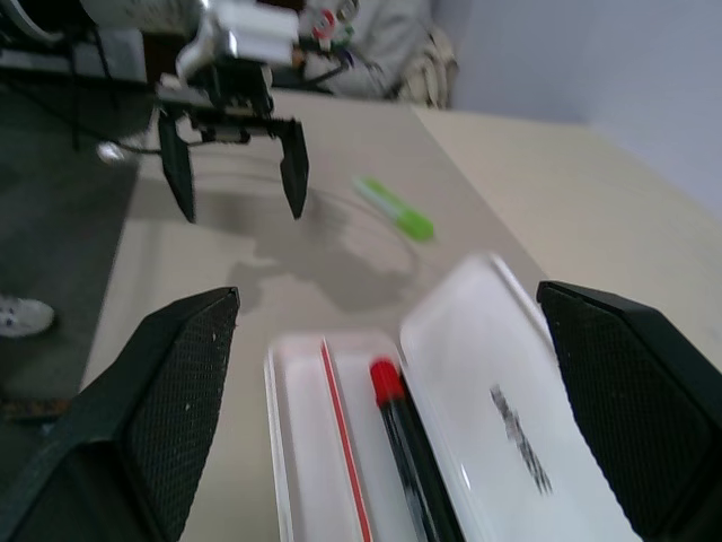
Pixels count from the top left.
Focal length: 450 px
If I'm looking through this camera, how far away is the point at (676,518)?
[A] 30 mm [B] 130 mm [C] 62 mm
C

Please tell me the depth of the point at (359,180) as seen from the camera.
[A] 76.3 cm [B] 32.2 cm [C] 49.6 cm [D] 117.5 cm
C

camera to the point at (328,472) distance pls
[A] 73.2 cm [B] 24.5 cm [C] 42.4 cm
B

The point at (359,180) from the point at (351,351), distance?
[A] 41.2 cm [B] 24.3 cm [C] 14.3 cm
B

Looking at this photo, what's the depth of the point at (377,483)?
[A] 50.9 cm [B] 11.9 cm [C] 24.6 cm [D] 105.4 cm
C

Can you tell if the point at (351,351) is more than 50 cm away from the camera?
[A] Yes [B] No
B

